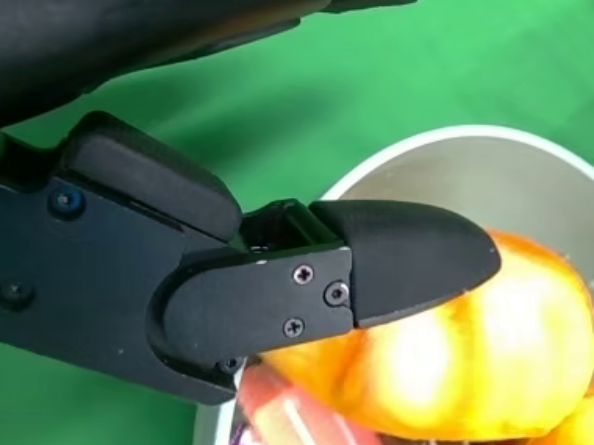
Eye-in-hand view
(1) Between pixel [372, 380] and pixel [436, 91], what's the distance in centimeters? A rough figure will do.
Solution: 19 cm
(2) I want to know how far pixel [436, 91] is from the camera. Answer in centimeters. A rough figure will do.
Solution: 30 cm
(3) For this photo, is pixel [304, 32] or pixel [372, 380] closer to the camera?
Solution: Pixel [372, 380]
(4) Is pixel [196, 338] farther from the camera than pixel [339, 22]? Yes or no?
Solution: No
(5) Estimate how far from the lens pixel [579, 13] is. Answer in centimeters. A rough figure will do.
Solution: 36 cm
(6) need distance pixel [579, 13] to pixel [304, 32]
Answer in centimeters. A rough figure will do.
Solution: 20 cm
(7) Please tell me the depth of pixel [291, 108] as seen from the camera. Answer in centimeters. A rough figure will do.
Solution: 27 cm
